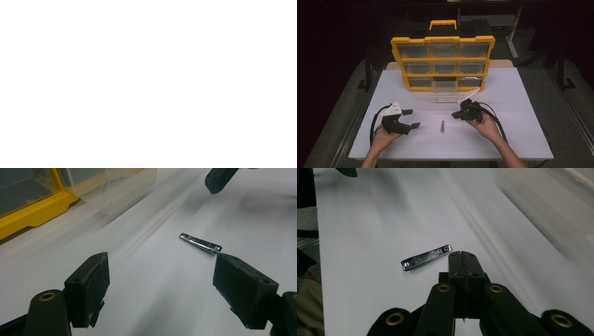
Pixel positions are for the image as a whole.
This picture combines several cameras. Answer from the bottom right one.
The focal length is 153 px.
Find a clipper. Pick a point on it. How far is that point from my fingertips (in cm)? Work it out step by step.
Where the fingertips would meet: pixel (457, 261), depth ≈ 11.2 cm
Clipper: pixel (426, 257), depth ≈ 17.2 cm
Ahead = object depth − fingertip depth = 17.2 − 11.2 = 6.0 cm
Right of the fingertips ≈ -3.0 cm
Down from the fingertips ≈ 0.0 cm
Total distance = √(ahead² + right² + down²) = √(6.0² + (-3.0)² + 0.0²) = 6.7 cm
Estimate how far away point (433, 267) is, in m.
0.173
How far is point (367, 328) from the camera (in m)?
0.157
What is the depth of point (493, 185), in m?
0.210
